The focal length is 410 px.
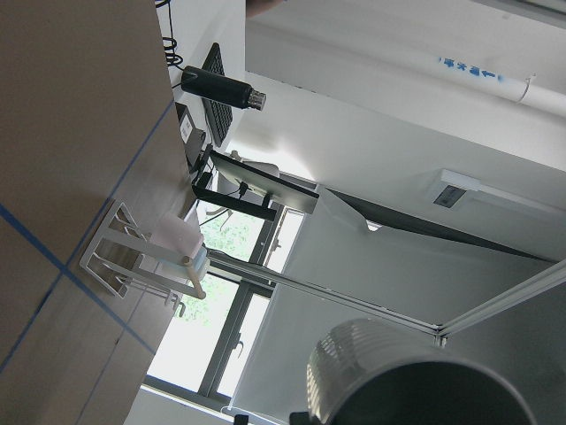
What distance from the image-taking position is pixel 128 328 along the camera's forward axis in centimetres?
102.9

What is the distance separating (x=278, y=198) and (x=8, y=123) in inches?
36.89

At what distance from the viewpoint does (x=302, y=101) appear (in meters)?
2.479

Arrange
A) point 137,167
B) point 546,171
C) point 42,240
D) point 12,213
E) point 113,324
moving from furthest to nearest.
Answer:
point 546,171 → point 113,324 → point 137,167 → point 42,240 → point 12,213

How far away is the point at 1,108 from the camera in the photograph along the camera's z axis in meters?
0.433

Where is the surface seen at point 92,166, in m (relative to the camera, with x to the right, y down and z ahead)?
(-0.296, -0.076, 0.636)

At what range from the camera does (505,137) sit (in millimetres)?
2358

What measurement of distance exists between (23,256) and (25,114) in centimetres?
19.3

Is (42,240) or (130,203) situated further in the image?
(130,203)

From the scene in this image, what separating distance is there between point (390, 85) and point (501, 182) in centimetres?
92.1

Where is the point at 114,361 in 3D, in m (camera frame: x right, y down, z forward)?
(-0.414, 0.359, 1.006)

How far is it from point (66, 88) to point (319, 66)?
212.9 centimetres

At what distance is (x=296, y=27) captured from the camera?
8.075ft

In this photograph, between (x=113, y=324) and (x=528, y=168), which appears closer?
(x=113, y=324)

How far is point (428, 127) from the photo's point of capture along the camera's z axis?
7.707 feet

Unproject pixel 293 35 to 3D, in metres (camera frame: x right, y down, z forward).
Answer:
(0.060, -1.102, 2.533)

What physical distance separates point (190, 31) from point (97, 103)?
0.561m

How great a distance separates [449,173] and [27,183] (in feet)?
8.182

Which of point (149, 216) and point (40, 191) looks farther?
point (149, 216)

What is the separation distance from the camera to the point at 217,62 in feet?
4.187

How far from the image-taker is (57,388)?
0.758m

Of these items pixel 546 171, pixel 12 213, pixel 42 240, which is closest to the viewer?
pixel 12 213

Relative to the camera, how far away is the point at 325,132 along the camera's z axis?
2.656 m
